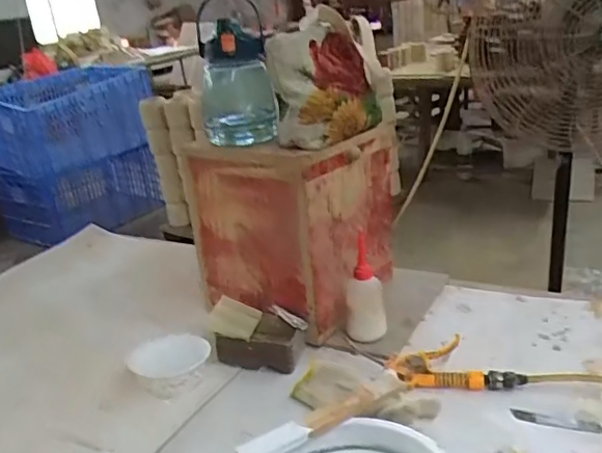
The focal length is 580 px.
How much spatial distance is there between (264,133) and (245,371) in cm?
37.0

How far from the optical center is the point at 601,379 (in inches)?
29.30

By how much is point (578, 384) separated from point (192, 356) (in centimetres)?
53.6

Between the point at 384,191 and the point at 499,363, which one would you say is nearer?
the point at 499,363

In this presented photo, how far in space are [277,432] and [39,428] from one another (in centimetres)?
36.7

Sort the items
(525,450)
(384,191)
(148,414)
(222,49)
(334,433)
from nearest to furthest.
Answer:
1. (334,433)
2. (525,450)
3. (148,414)
4. (222,49)
5. (384,191)

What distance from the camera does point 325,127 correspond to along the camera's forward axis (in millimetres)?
835

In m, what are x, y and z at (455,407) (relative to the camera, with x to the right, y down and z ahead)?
(0.198, 0.233, 0.744)

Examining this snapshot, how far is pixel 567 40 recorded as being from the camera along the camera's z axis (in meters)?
1.243

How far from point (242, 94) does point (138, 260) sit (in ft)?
1.783

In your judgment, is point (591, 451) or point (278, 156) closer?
point (591, 451)

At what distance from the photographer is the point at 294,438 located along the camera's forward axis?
600 millimetres

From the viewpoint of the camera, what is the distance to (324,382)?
0.786 metres

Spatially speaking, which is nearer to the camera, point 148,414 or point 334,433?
point 334,433

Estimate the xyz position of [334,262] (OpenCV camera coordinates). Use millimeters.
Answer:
(53, 57, 915)

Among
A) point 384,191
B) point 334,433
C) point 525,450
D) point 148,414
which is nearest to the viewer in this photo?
point 334,433

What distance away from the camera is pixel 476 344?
0.884 m

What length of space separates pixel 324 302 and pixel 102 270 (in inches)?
24.30

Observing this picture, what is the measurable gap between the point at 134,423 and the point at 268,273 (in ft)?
0.957

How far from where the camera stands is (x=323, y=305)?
0.900m

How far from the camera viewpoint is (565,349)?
0.857 metres

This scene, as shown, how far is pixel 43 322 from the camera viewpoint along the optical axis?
1.037m

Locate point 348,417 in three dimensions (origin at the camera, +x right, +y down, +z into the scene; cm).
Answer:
(5.1, 20.5, 62.3)
